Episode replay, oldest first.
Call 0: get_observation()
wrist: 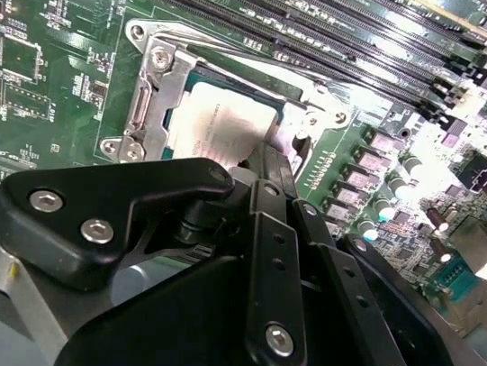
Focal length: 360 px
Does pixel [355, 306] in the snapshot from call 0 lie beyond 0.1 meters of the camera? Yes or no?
no
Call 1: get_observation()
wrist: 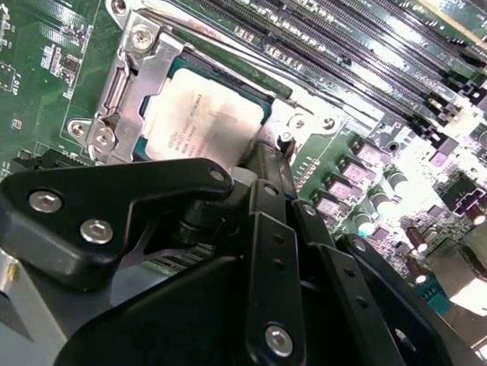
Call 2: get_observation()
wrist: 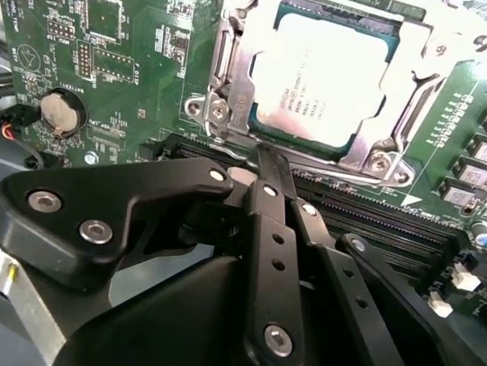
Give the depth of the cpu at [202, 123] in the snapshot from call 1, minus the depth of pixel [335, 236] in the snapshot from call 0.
-0.051 meters
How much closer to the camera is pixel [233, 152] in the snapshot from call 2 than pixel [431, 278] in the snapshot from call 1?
0.033 meters
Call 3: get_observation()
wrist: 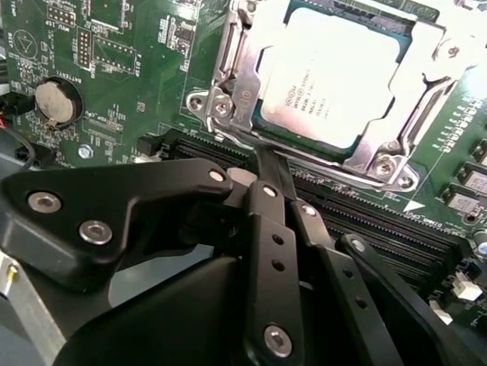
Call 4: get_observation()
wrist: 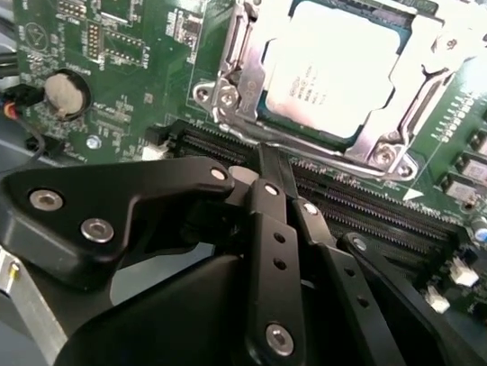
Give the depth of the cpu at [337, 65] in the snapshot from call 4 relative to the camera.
roughly 0.134 meters
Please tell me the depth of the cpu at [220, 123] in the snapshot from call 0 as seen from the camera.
roughly 0.158 meters
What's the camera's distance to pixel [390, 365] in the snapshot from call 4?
roughly 0.070 meters
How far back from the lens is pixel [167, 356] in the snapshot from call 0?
roughly 0.060 meters
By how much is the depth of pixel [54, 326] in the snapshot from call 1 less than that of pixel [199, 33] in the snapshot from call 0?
0.081 meters
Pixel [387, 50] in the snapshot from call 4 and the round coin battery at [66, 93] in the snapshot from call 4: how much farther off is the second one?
roughly 0.045 meters
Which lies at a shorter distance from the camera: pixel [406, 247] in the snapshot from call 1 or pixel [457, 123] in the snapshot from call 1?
pixel [457, 123] in the snapshot from call 1
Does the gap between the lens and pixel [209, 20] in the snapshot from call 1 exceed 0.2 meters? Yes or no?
no
